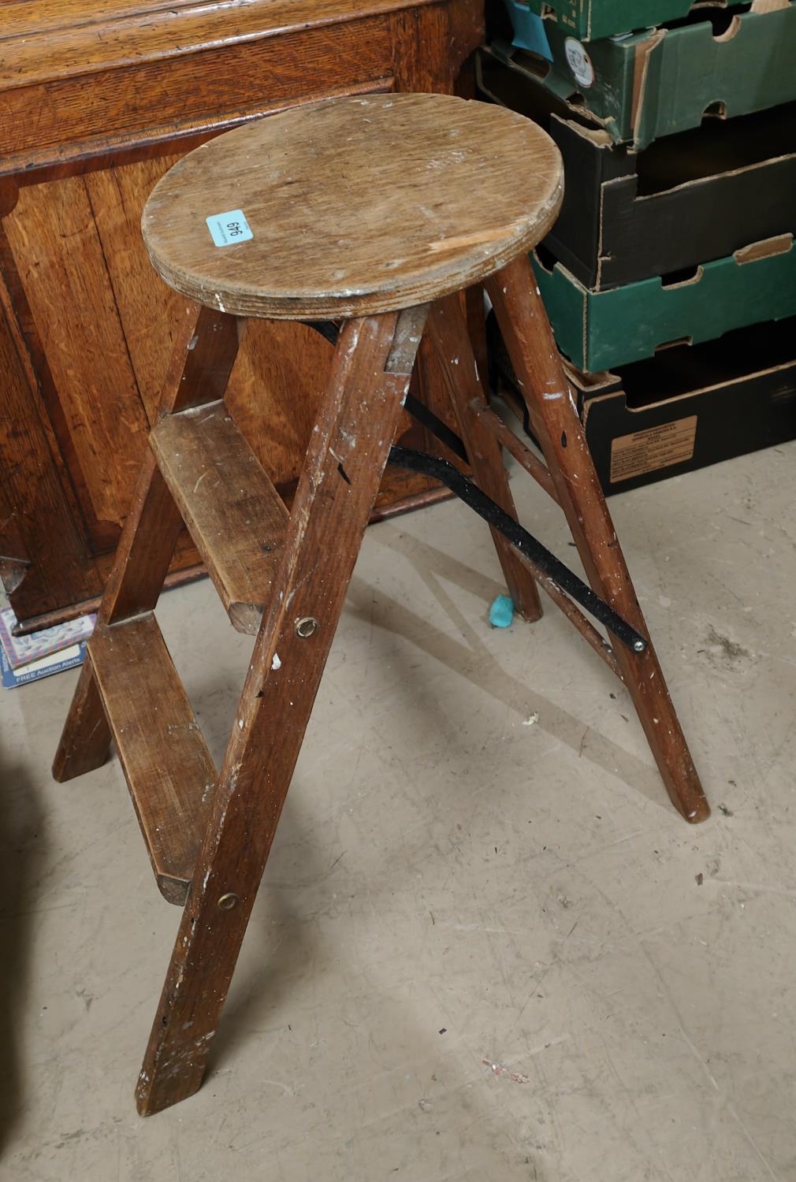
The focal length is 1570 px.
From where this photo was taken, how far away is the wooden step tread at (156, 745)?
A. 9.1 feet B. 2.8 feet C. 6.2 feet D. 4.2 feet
D. 4.2 feet
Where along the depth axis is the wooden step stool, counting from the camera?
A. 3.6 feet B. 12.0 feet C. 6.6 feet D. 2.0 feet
A. 3.6 feet
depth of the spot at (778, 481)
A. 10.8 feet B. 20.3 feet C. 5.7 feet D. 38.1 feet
C. 5.7 feet
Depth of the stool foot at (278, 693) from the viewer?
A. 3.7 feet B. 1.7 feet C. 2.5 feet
A. 3.7 feet
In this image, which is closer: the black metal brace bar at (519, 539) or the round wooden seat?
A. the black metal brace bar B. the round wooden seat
B. the round wooden seat
